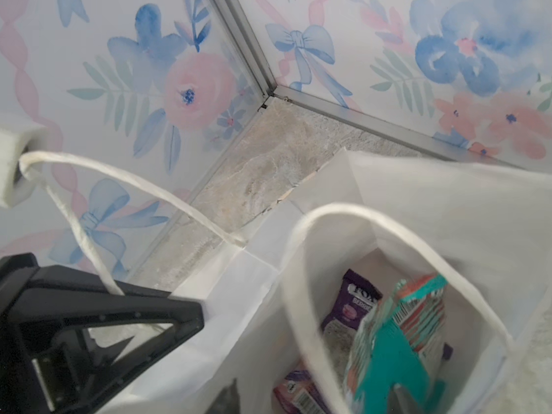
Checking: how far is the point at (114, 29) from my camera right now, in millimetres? 494 millimetres.
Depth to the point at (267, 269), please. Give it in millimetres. 202 millimetres.
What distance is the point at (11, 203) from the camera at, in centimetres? 15 centimetres.
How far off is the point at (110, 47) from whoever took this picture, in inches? 20 inches.
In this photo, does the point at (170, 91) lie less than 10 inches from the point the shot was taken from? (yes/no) No.
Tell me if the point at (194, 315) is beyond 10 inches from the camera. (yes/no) No.
